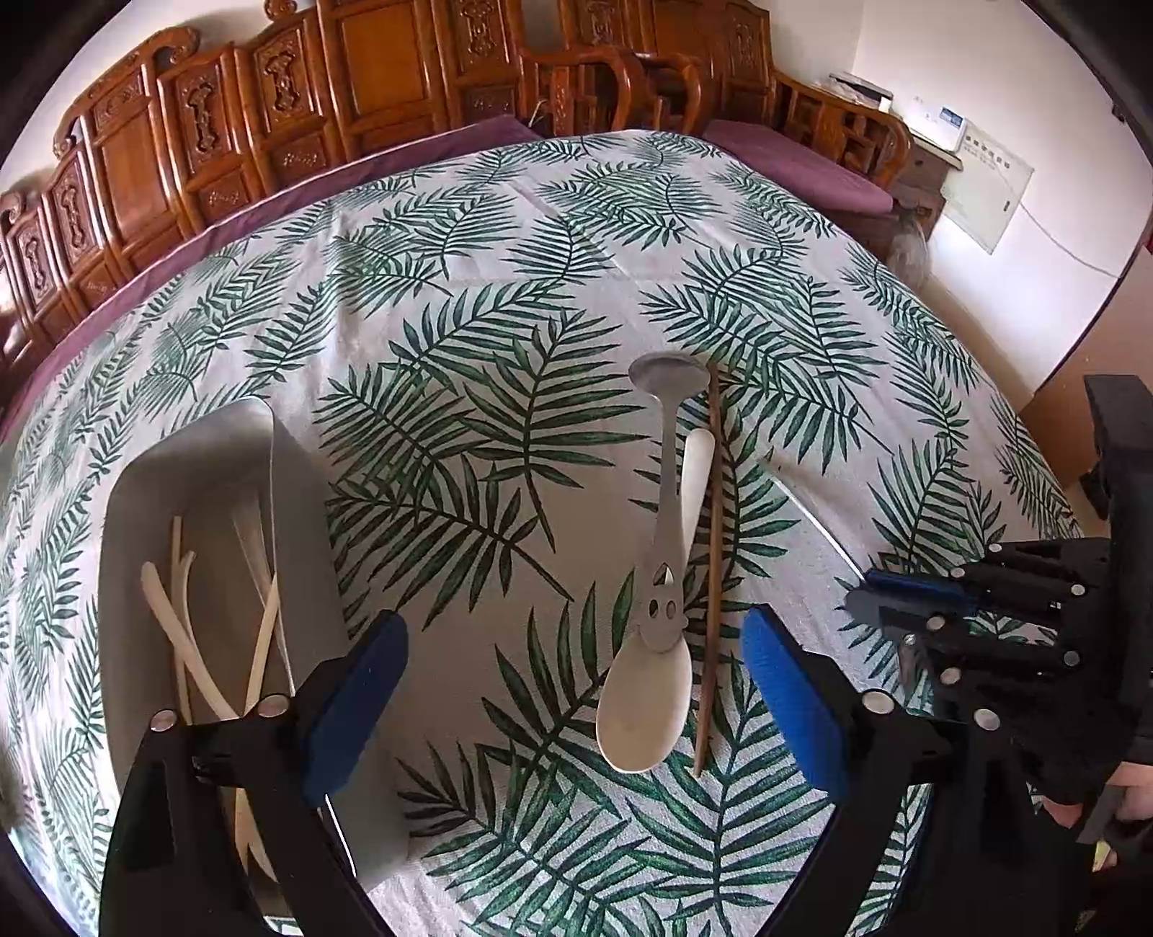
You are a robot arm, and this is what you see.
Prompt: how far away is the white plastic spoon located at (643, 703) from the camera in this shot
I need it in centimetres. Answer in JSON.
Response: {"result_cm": 14.3}

